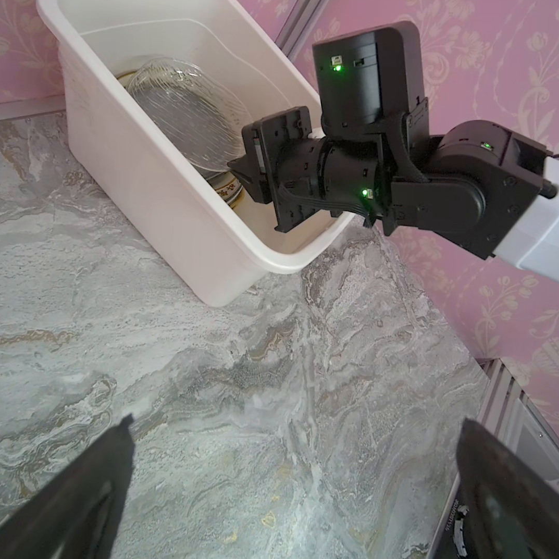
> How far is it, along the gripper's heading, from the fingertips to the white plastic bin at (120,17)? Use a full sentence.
The approach-axis offset between the TCP and the white plastic bin at (120,17) is 14.9 inches.
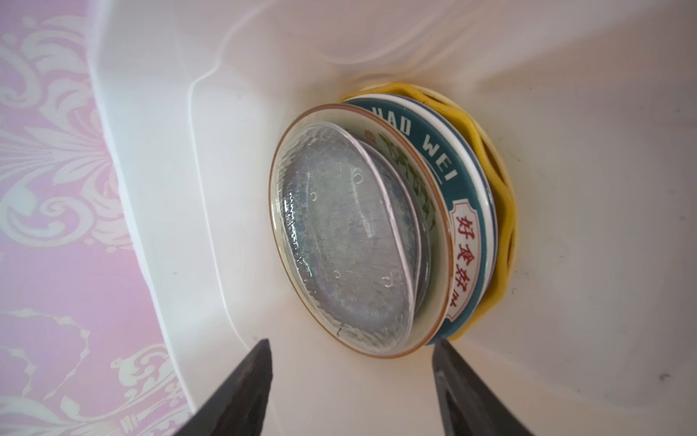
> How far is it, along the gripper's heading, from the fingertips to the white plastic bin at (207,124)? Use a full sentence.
The approach-axis offset between the TCP and the white plastic bin at (207,124) is 5.3 inches.
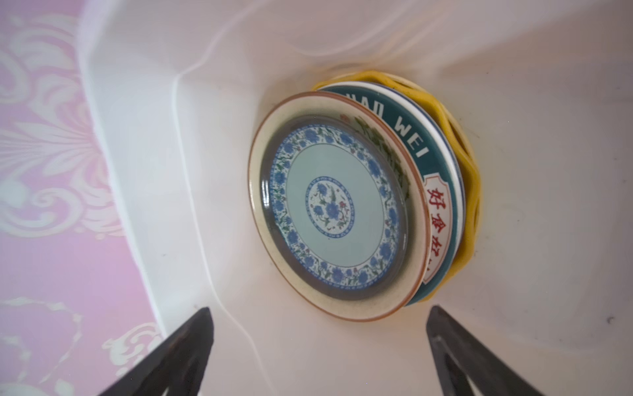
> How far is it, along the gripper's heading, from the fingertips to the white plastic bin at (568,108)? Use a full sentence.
The approach-axis offset between the TCP and the white plastic bin at (568,108) is 2.9 inches.
